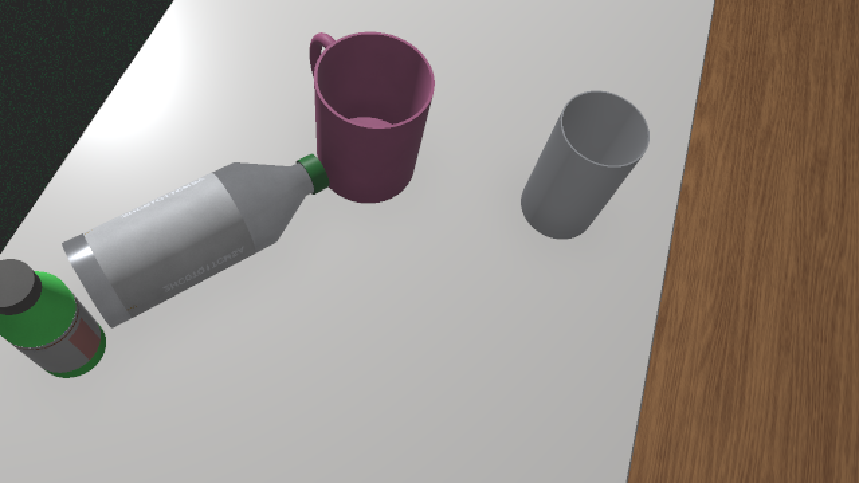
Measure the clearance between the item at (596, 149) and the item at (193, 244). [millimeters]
165 mm
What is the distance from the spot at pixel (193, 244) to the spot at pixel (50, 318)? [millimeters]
103 mm
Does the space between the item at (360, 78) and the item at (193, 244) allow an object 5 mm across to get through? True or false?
True
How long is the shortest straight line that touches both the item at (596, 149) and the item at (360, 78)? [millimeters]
94 mm
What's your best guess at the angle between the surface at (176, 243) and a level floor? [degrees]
29°
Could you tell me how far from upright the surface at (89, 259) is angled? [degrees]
89°
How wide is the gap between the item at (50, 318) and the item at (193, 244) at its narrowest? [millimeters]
7 mm
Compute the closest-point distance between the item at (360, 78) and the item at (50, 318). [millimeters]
205 mm
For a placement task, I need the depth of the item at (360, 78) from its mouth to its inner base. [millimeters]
104 mm
